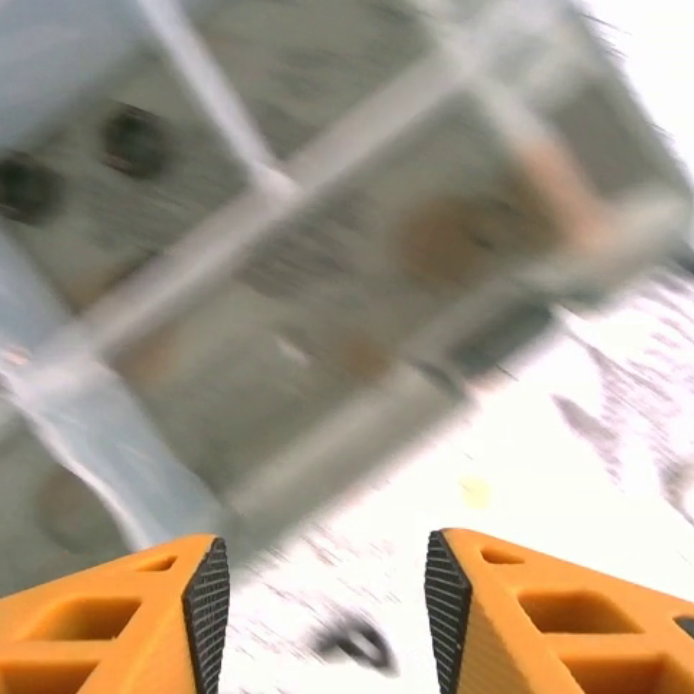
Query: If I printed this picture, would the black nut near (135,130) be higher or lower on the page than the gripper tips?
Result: Higher
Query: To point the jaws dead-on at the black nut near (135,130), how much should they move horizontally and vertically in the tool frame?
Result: 0.057 m left, then 0.058 m up
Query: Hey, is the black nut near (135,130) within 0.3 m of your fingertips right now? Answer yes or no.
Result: Yes
